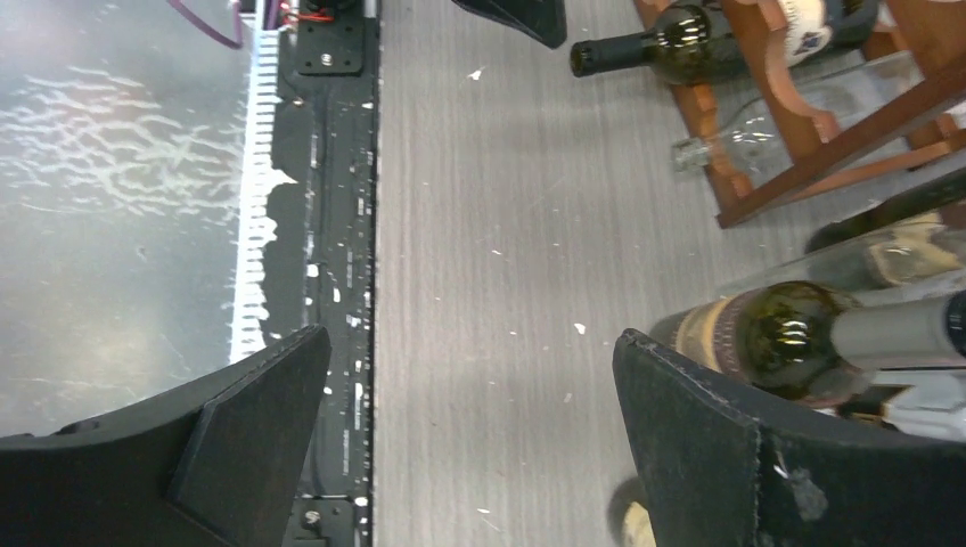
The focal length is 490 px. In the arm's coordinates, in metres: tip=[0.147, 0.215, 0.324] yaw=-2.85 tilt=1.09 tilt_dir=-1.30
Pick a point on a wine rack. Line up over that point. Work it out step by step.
Wine rack: at (927, 31)
Where the gripper would land: (458, 372)
Gap right in the picture: about 0.240 m
Gap up in the picture: about 0.166 m
Picture right, in the arm's axes = (cos(yaw), sin(yaw)) = (cos(-2.85), sin(-2.85)) = (-0.958, -0.287)
Picture up, in the arm's axes = (-sin(yaw), cos(yaw)) = (0.287, -0.958)
Move = gap right * picture right + gap up * picture up = 0.240 * (-0.958, -0.287) + 0.166 * (0.287, -0.958) = (-0.182, -0.228) m
New position = tip + move = (0.147, 0.215) + (-0.182, -0.228) = (-0.035, -0.013) m
Length of the move = sqrt((-0.182)^2 + (-0.228)^2) = 0.292 m
Lined up to begin with (within 0.02 m)? 0.292 >= 0.02, so no
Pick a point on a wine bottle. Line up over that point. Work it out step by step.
Wine bottle: at (689, 48)
Where the gripper would land: (458, 372)
Gap right in the picture: about 0.200 m
Gap up in the picture: about 0.276 m
Picture right, in the arm's axes = (cos(yaw), sin(yaw)) = (cos(-2.85), sin(-2.85)) = (-0.958, -0.287)
Picture up, in the arm's axes = (-sin(yaw), cos(yaw)) = (0.287, -0.958)
Move = gap right * picture right + gap up * picture up = 0.200 * (-0.958, -0.287) + 0.276 * (0.287, -0.958) = (-0.112, -0.322) m
New position = tip + move = (0.147, 0.215) + (-0.112, -0.322) = (0.035, -0.107) m
Length of the move = sqrt((-0.112)^2 + (-0.322)^2) = 0.341 m
Lined up to begin with (within 0.02 m)? 0.341 >= 0.02, so no
